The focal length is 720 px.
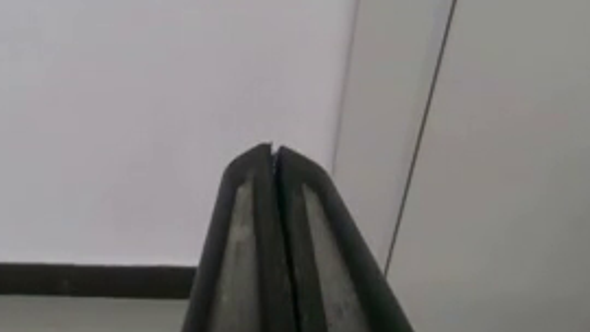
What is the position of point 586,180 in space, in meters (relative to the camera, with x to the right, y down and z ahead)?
(0.195, 0.010, 0.505)

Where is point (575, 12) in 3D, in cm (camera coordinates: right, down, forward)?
(15.4, -8.5, 41.8)

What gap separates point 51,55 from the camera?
652mm

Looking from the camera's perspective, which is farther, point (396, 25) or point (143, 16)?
point (143, 16)

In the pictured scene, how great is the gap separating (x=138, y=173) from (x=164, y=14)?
0.615 feet

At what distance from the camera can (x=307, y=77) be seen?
2.273 feet

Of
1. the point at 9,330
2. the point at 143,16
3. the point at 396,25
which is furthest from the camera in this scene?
the point at 9,330

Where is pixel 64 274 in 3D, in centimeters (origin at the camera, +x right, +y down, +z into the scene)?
(-27.8, 12.9, 82.0)

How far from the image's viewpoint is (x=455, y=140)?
467 millimetres

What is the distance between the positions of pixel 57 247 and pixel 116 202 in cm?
10.3

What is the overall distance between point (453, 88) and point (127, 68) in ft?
1.13

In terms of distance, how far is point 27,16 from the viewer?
0.63m

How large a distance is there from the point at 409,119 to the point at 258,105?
27.4 cm

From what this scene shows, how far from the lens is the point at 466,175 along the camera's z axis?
0.49 m

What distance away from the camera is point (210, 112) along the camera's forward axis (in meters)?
0.71

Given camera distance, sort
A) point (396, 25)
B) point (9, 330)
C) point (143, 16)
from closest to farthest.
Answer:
1. point (396, 25)
2. point (143, 16)
3. point (9, 330)

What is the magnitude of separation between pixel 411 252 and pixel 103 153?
0.35 meters

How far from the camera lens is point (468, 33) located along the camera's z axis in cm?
41.6

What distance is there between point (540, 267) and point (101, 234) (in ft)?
1.55

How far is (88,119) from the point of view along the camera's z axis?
69.8 centimetres

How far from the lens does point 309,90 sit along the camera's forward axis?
702mm

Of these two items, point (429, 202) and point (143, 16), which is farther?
point (143, 16)
